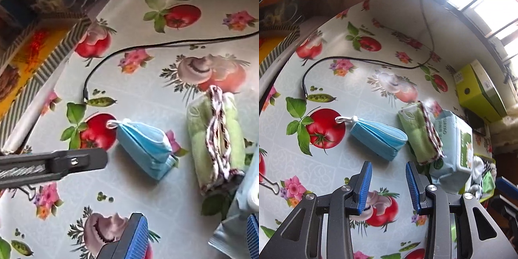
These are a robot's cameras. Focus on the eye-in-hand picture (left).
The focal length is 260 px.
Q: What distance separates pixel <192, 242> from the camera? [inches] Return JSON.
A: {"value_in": 9.8}
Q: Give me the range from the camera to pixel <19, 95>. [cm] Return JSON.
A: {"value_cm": 48.1}
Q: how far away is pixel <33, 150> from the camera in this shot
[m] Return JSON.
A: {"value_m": 0.426}
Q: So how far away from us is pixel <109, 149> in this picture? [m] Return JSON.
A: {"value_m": 0.354}
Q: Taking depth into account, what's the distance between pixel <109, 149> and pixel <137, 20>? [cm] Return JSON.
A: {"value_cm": 25.2}
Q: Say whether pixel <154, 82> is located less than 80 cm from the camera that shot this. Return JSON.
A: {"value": true}
